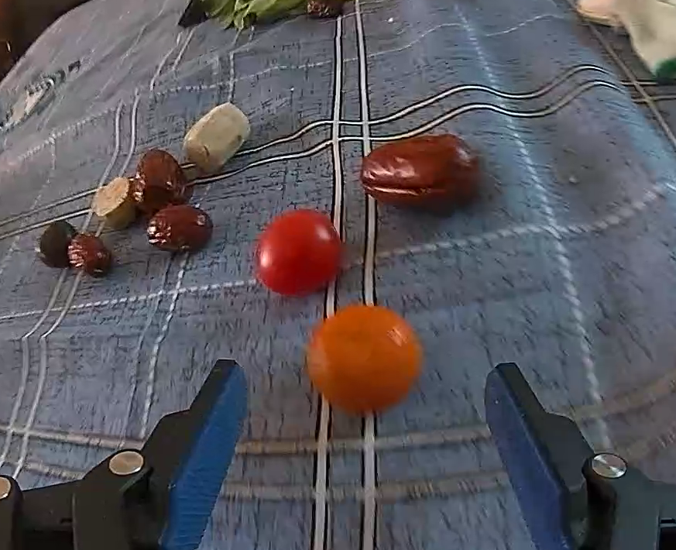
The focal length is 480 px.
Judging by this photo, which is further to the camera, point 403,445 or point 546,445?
point 403,445

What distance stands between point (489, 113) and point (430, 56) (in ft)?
0.22

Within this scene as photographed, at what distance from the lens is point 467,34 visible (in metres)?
0.25

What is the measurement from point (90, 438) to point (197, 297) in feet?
0.25

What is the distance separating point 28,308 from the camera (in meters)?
0.22

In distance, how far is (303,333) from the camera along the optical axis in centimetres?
16.8

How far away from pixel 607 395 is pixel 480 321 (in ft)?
0.16

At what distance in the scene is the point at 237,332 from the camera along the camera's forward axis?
17.6 cm

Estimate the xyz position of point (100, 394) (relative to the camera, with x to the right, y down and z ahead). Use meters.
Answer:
(-0.099, 0.051, 0.176)

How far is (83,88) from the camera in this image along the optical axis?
39.0cm

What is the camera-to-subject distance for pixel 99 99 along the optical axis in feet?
1.17

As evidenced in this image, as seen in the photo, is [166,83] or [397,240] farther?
[166,83]

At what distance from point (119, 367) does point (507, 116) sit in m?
0.20

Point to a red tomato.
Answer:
(297, 251)

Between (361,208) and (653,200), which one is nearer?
(653,200)

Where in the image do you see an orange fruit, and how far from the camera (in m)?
(362, 358), 0.132 m

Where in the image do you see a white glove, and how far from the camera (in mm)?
(666, 18), 190 mm

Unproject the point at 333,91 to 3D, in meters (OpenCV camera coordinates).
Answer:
(-0.003, -0.101, 0.251)

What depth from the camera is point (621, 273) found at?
143 millimetres

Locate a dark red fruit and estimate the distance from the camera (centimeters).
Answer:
(419, 169), 17.0 centimeters

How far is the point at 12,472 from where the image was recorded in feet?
0.54
